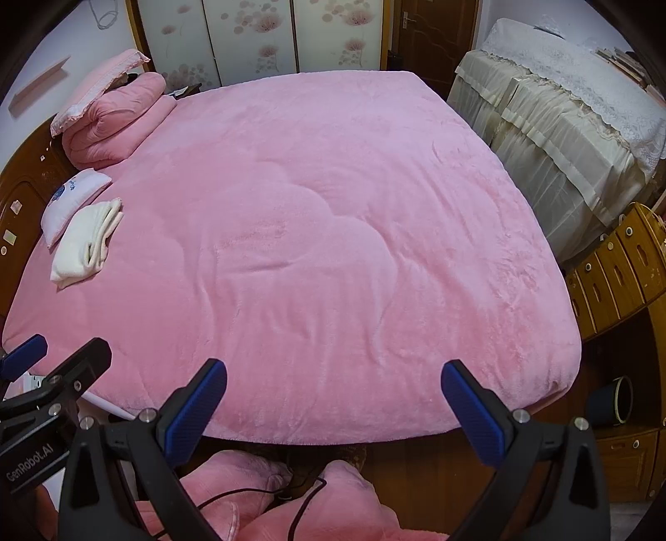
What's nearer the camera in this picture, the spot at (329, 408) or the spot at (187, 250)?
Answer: The spot at (329, 408).
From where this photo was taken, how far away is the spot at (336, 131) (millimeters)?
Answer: 734 millimeters.
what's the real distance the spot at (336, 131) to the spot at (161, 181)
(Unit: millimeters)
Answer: 624 millimeters.
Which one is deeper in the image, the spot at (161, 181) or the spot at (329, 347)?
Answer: The spot at (161, 181).
